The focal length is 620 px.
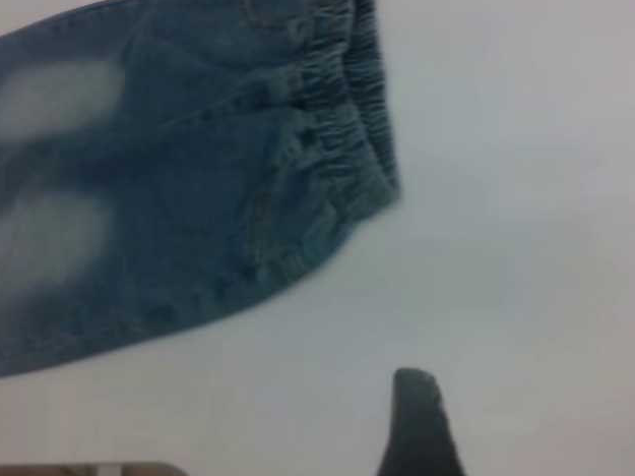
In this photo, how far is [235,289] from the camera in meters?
0.471

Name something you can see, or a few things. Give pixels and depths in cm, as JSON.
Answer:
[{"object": "waistband", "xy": [351, 109], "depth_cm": 50.7}]

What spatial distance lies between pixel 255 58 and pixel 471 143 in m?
0.218

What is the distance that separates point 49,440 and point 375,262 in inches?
10.93

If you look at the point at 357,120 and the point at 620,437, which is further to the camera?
the point at 357,120

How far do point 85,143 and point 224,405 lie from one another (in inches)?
11.55

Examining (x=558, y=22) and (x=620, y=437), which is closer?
(x=620, y=437)

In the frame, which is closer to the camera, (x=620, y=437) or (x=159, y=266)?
(x=620, y=437)

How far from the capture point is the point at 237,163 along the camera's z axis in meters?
0.521

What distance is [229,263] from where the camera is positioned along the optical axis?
48.1 centimetres

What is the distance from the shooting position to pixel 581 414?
1.211 feet

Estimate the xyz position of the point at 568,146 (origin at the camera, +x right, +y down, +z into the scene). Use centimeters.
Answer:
(17.9, -6.5, 44.7)

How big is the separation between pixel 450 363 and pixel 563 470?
8.8 centimetres

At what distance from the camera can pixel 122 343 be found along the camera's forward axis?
48.1 cm

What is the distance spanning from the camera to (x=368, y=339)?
42.7 centimetres

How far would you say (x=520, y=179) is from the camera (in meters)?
0.447

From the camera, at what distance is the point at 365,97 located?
0.515 metres

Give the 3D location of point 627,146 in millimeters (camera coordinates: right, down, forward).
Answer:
(215, -63, 434)
